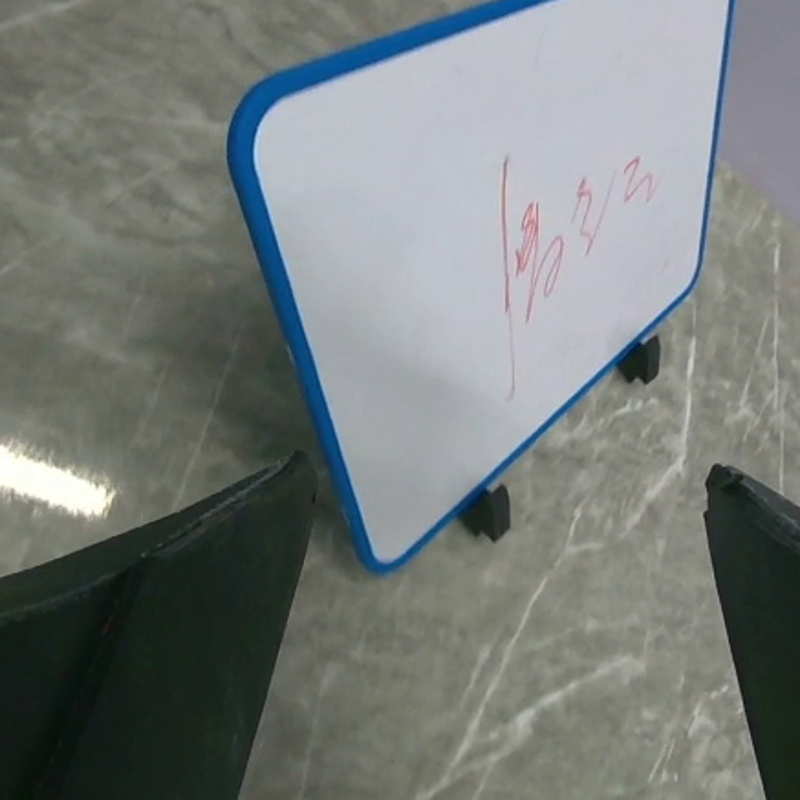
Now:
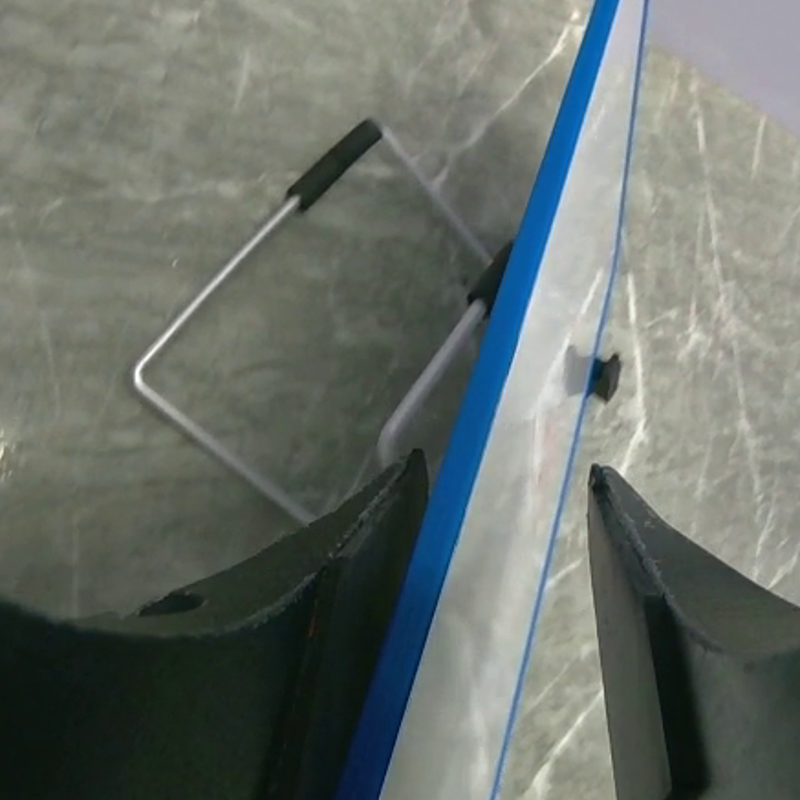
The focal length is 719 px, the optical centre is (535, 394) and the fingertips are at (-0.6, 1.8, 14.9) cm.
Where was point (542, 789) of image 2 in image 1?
[523, 731]
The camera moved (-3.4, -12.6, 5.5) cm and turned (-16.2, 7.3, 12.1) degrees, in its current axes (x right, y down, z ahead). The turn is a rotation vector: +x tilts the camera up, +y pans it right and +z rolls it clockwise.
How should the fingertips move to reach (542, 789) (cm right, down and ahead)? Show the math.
Match in image 1: (523, 731)
Lens distortion: small
Corrected for the turn = (523, 731) rotated by (16.2, -7.3, -12.1) degrees = (481, 514)
Shift in y = 514 − 789 = -275 px
Pixels from centre = 514 − 394 = 120 px
Depth = (focal length × move down − pixels from centre × move ahead) / shift = (719 × (-12.6) − 120 × 5.5) / (-275) = (-9059.4 − 660) / (-275) = -9719.4 / (-275) = 35.3 cm
Right of the camera ≈ 0.4 cm
Down from the camera ≈ 19.6 cm
From the fingertips = (right, down, depth) − fingertips = (0.4, 19.6, 35.3) − (-0.6, 1.8, 14.9) = (1.0, 17.8, 20.4) cm
If I closed now, would that point be between the fingertips? no
